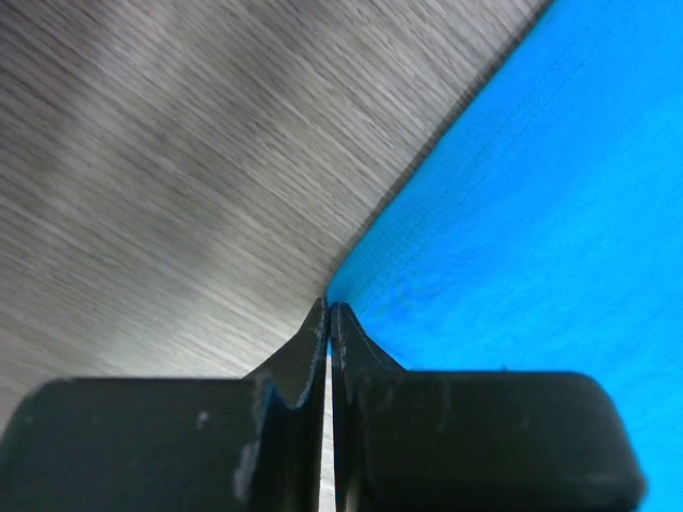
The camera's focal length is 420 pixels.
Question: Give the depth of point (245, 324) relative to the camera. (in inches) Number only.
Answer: 6.0

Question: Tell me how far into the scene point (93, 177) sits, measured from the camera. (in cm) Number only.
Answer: 12.7

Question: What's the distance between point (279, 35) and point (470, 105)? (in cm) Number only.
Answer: 6.1

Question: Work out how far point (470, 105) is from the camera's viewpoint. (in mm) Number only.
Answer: 131

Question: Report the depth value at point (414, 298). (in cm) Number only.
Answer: 15.6

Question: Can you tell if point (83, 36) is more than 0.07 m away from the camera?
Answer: yes

